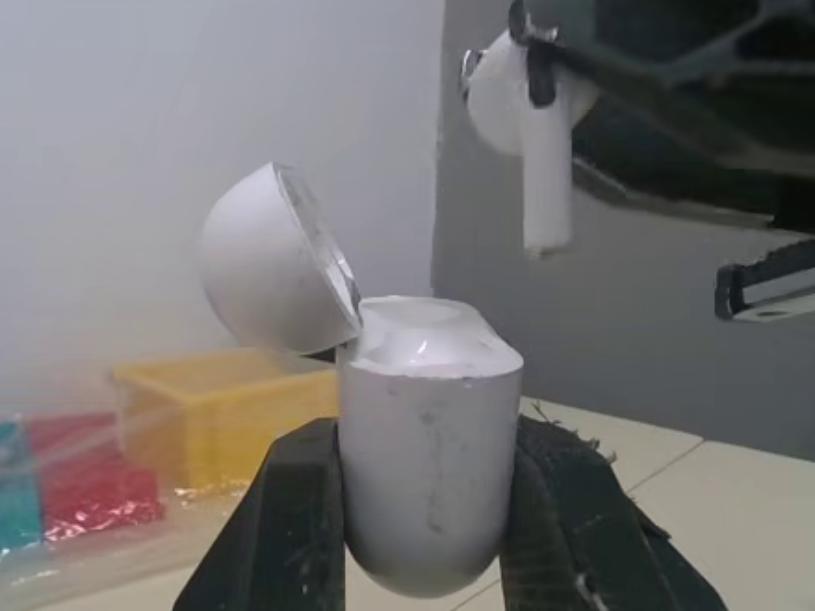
### Is the lid too wide for gripper fingers that max out at 0.03 m?
No

### Horizontal centring check: should the lid move left or right, with the camera held still?
right

